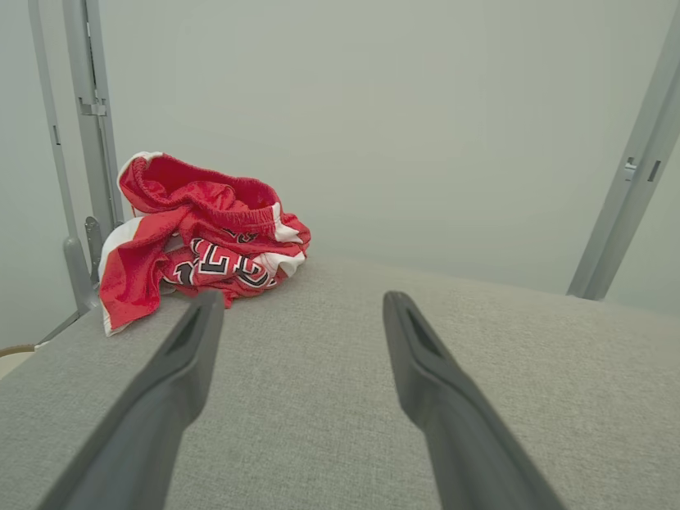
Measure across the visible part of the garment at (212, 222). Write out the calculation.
Actual size: about 18.3 cm
Edge pixels: (102, 249), (281, 206)
Size in pixels = sqrt((281 - 102)^2 + (249 - 206)^2) = 184 px
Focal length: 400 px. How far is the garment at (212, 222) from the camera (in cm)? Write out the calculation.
Depth = focal length * actual size / size in pixels = 400 * 18.3 / 184 = 39.8 cm
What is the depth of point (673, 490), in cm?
23.3
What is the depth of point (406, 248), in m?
0.801
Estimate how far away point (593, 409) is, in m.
0.290
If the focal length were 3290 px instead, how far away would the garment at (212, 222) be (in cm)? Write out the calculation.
Depth = focal length * actual size / size in pixels = 3290 * 18.3 / 184 = 327.2 cm
